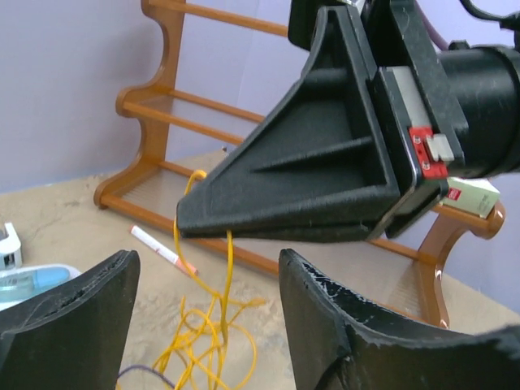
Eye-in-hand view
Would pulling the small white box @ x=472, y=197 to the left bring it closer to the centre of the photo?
Yes
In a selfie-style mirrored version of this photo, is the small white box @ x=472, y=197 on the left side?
Yes
